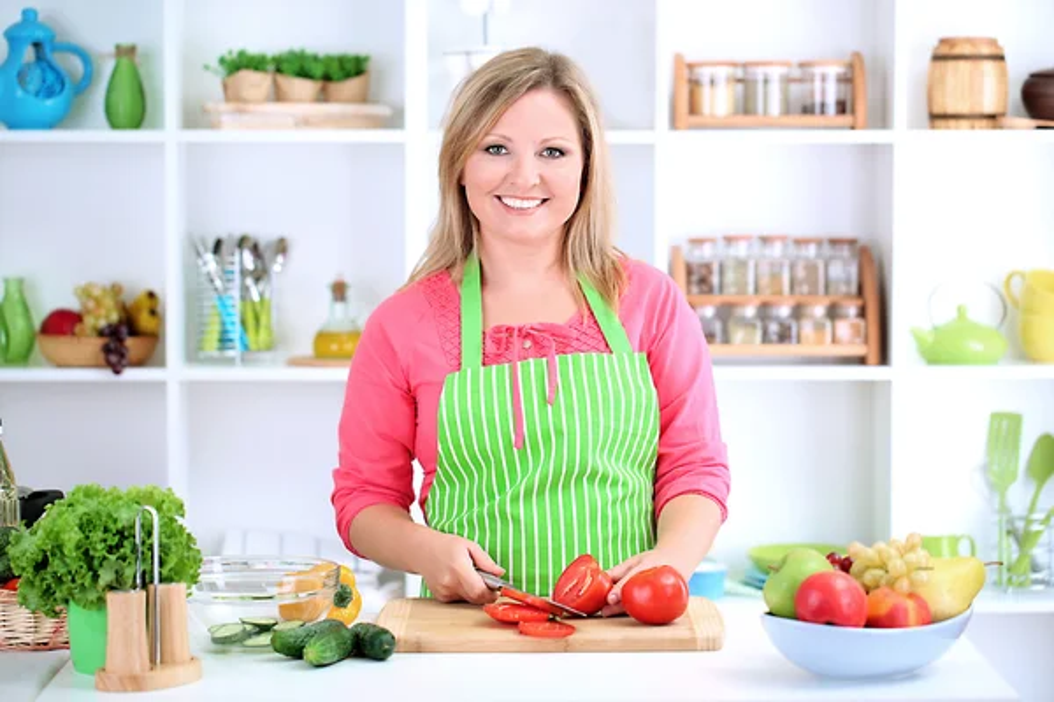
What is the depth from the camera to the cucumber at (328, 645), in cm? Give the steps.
Opposite edges: (302, 658), (353, 635)
Actual span across the line of sight: about 6.4 cm
Apparent span = sqrt((353 - 302)^2 + (658 - 635)^2) = 56 px
Focal length: about 1490 px
Depth = focal length * actual span / apparent span = 1490 * 6.4 / 56 = 170.3 cm
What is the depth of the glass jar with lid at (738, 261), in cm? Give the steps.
Opposite edges: (739, 235), (739, 295)
Actual span across the line of sight: about 15.0 cm
Apparent span = 295 - 235 = 60 px
Depth = focal length * actual span / apparent span = 1490 * 15.0 / 60 = 372.5 cm
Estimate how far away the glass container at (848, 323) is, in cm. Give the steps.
Opposite edges: (848, 301), (848, 345)
Actual span across the line of sight: about 10.7 cm
Apparent span = 345 - 301 = 44 px
Depth = focal length * actual span / apparent span = 1490 * 10.7 / 44 = 362.3 cm
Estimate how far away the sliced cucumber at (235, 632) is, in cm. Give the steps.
Opposite edges: (210, 637), (255, 629)
Actual span across the line of sight: about 5.6 cm
Apparent span = sqrt((255 - 210)^2 + (637 - 629)^2) = 46 px
Depth = focal length * actual span / apparent span = 1490 * 5.6 / 46 = 181.4 cm
